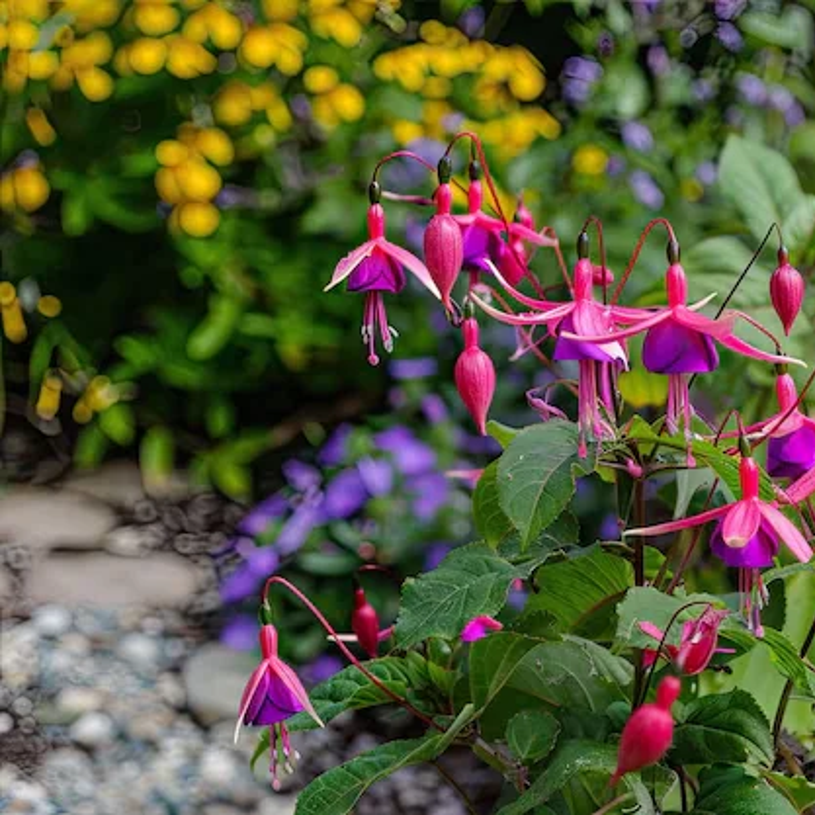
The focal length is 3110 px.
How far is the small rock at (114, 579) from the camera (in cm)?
148.3
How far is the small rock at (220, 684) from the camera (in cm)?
133.2
